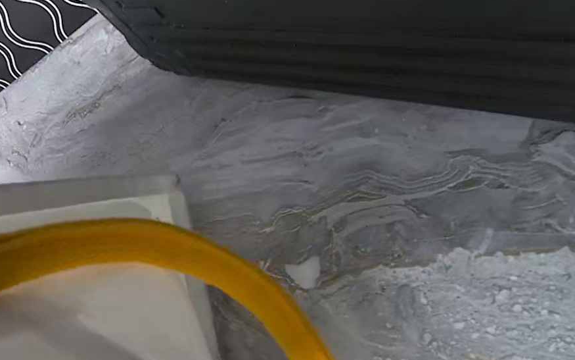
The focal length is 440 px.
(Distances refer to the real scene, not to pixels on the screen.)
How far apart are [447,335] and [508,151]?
92 millimetres

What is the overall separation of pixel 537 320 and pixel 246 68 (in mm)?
198

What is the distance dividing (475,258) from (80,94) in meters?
0.361

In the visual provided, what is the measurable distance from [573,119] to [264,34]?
0.143 metres

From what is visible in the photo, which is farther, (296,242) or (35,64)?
(35,64)

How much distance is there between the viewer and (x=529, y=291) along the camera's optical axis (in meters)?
0.246

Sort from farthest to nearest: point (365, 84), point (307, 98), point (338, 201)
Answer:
point (307, 98), point (338, 201), point (365, 84)

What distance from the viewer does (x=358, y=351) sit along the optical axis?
10.12 inches

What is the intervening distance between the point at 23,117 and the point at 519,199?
450mm

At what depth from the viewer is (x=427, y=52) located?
231mm

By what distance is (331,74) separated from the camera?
273 mm

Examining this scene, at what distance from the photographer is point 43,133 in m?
0.427

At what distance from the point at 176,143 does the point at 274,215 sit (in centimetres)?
10.7

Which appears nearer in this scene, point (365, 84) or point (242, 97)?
point (365, 84)

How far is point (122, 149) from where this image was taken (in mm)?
377

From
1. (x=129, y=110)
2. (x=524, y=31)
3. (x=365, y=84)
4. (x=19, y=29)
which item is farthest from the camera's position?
(x=19, y=29)

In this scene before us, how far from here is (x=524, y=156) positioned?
0.269m

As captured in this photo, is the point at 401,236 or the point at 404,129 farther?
the point at 404,129

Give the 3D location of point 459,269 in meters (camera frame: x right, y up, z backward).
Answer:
(0.082, -0.045, -0.258)

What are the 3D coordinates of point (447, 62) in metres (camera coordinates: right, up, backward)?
(0.064, 0.045, -0.234)

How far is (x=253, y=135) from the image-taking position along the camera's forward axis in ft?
1.086

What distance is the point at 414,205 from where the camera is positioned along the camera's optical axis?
277 mm

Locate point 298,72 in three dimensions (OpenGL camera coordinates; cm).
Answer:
(0.2, 5.7, -28.3)
